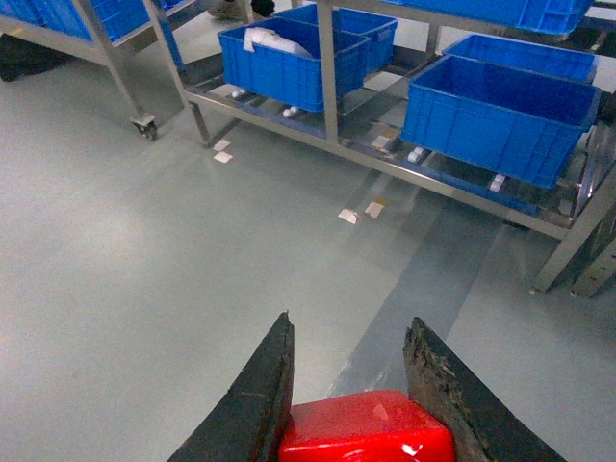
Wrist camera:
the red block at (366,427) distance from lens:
7.8 centimeters
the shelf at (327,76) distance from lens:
96.1 centimeters
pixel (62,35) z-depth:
148.1 centimeters
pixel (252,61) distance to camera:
124.4 centimeters
